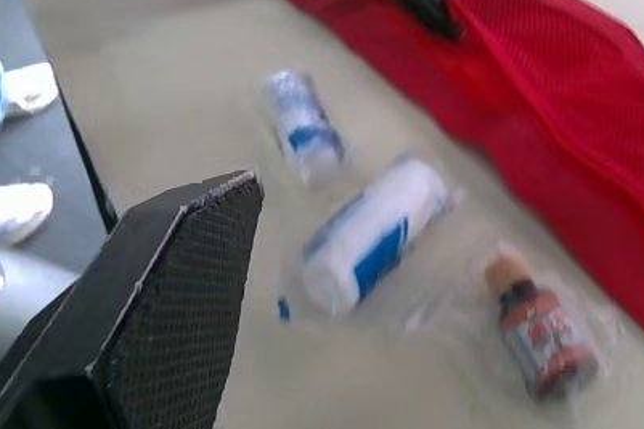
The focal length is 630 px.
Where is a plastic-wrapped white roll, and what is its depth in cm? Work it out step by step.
Pixel: (363, 238)
Edge pixels: (308, 296), (434, 170)
Span in pixels = √((434 − 308)² + (296 − 170)²) = 178 px
Real span ≈ 8.6 cm
Depth = focal length × real span ÷ span in pixels = 630 × 8.6 ÷ 178 = 30.4 cm
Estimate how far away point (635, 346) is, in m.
0.268
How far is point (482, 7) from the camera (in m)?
0.427
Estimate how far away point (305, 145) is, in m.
0.316
